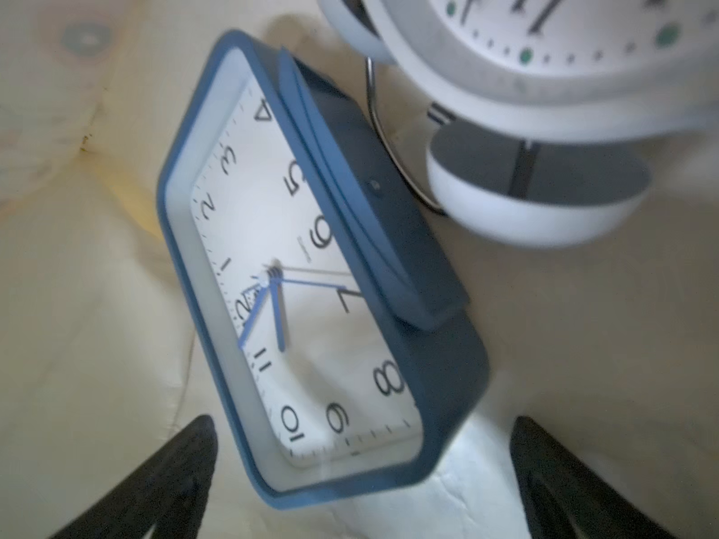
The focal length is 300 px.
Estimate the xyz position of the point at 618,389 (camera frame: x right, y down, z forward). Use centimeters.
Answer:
(7.3, 3.1, 8.4)

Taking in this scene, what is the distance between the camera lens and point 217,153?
13.1 cm

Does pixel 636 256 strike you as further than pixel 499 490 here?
No

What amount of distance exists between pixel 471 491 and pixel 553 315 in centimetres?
6.6

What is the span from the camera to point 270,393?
13.6 cm

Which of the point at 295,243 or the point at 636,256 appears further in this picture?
the point at 295,243

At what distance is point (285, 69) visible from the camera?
0.088 meters

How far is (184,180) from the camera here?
0.145 metres

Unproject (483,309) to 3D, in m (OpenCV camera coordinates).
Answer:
(0.043, 0.013, 0.104)

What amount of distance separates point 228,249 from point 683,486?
0.167 meters

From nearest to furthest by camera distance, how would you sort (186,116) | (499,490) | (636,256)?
(636,256)
(499,490)
(186,116)

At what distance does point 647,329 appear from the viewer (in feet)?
0.259

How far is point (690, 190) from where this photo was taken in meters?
0.072

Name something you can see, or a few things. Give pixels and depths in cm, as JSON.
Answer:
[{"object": "white twin-bell clock", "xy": [567, 69], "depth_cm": 5.0}, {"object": "blue alarm clock", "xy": [309, 280], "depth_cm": 11.1}]

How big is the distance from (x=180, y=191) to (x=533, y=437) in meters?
0.170

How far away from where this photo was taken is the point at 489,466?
0.104 metres

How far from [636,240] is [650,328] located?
0.86 inches

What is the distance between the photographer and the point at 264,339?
0.134 meters
